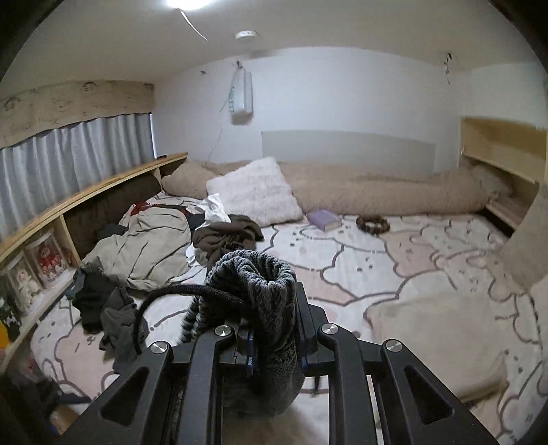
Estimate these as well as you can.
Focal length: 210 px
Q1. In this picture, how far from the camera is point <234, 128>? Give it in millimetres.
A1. about 1217mm

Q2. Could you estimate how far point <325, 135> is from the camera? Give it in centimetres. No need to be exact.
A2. about 114cm

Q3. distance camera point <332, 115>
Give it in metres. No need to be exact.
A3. about 1.08m

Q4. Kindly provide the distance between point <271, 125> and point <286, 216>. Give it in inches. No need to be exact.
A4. about 25in

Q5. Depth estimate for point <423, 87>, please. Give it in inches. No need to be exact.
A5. about 33in

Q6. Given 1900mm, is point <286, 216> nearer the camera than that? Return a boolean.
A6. true

